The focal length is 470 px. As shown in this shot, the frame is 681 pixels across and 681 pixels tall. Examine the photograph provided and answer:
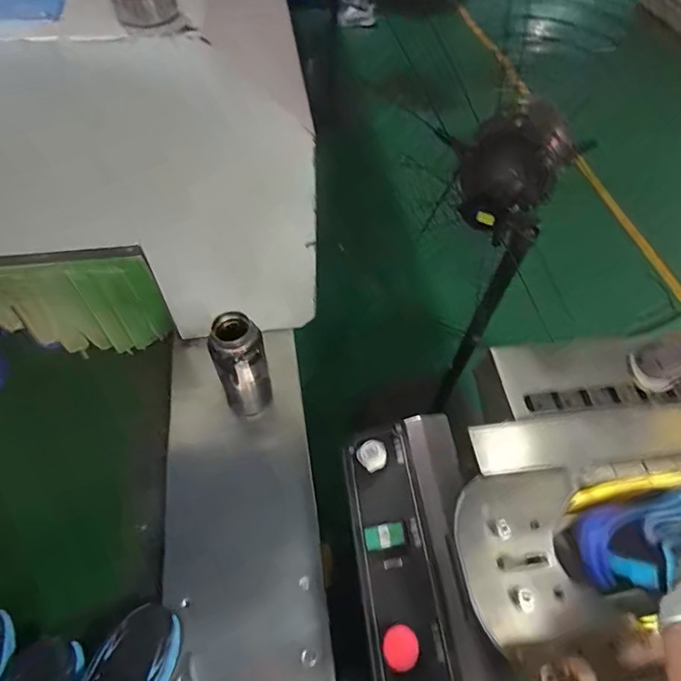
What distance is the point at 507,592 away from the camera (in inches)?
18.41

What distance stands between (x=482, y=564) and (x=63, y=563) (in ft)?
5.165

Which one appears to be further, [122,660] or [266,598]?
[266,598]

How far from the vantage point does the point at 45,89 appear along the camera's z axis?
58.3cm

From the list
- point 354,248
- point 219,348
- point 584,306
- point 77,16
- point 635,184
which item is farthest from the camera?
point 354,248

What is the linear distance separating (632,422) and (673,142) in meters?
0.518

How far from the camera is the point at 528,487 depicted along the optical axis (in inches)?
21.18

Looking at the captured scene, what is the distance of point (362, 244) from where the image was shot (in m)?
1.415

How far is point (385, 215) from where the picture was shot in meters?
1.383

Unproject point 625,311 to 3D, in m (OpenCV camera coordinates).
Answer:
(0.589, -0.061, 0.962)

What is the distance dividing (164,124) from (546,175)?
0.595 metres

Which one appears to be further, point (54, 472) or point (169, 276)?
point (54, 472)

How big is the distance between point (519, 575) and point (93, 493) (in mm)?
1492

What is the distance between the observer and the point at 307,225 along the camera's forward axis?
2.525 feet

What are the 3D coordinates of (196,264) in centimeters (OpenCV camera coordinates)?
(-28.1, -14.8, 90.9)

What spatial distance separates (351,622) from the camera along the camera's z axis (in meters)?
0.948

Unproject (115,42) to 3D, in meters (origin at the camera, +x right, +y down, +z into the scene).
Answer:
(-0.245, -0.324, 0.507)

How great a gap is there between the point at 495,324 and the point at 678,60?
0.554m

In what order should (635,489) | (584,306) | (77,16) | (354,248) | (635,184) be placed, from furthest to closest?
1. (354,248)
2. (584,306)
3. (635,184)
4. (635,489)
5. (77,16)

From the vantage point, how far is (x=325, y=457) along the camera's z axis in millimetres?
1323

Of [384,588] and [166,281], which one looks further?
[166,281]

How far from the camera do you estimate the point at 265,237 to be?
83.8 cm

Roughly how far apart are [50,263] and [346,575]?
0.851 metres
